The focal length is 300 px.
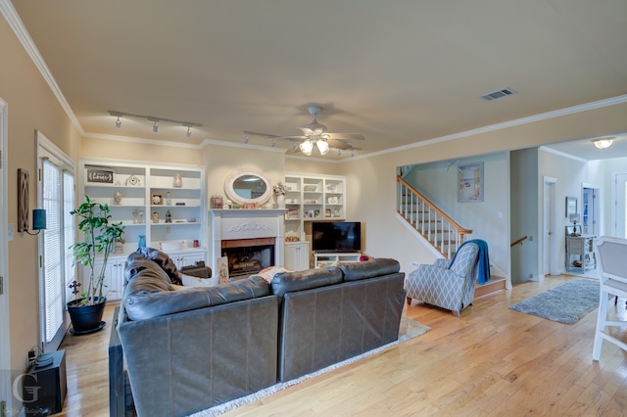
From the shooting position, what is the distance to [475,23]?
7.13 ft

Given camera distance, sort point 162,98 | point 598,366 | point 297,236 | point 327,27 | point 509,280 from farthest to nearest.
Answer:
point 297,236, point 509,280, point 162,98, point 598,366, point 327,27

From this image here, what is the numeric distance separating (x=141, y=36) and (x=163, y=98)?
4.39ft

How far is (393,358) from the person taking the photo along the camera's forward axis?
2.91 meters

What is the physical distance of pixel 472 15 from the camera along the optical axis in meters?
2.08

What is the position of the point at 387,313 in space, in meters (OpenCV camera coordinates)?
(0.78, 1.11, 3.12)

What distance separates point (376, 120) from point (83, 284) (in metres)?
5.27

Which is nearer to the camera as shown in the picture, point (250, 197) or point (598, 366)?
point (598, 366)

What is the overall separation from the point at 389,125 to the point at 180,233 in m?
4.38

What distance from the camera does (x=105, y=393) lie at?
2.42 meters

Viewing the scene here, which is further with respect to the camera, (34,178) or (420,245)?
(420,245)

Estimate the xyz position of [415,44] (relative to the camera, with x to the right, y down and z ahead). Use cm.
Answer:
(84, -135, 244)

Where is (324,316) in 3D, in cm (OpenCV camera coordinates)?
(10, 96, 263)

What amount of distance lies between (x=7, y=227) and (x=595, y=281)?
860cm

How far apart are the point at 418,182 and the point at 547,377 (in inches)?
205

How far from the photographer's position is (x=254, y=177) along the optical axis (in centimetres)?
600

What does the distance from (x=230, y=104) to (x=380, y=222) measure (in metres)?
4.35

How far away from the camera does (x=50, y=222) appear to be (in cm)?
304

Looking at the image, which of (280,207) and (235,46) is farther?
(280,207)

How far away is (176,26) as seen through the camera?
2.20m

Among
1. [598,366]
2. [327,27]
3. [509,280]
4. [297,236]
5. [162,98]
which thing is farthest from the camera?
[297,236]

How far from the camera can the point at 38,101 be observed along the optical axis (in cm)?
266

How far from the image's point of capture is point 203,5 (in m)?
1.97
